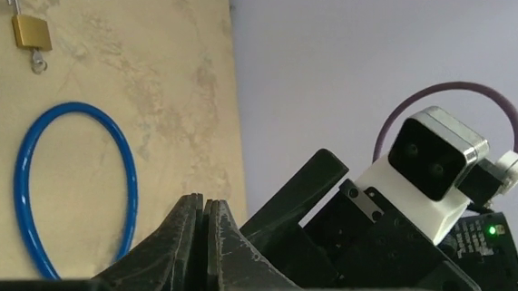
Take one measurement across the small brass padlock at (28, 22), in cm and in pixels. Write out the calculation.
Actual size ≈ 3.2 cm
Edge pixels: (13, 26), (43, 20)
Size in pixels = sqrt((43 - 13)^2 + (26 - 20)^2) = 31 px
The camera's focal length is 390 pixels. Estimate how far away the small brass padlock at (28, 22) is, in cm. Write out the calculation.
Depth = focal length * actual size / size in pixels = 390 * 3.2 / 31 = 40.3 cm
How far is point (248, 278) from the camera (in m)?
0.075
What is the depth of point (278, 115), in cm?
89.0
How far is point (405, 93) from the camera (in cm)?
77.5
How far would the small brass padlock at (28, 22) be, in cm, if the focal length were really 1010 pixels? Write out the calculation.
Depth = focal length * actual size / size in pixels = 1010 * 3.2 / 31 = 104.3 cm
